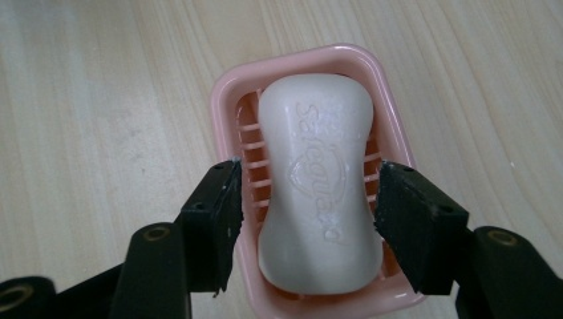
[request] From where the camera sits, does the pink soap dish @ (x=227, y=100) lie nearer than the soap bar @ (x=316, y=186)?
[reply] no
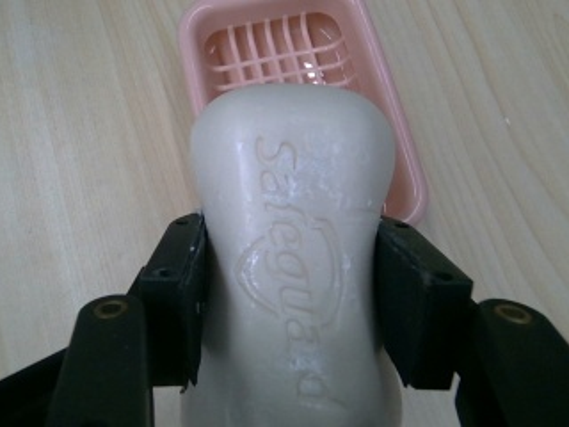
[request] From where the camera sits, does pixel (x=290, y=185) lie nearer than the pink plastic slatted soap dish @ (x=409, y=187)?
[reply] yes
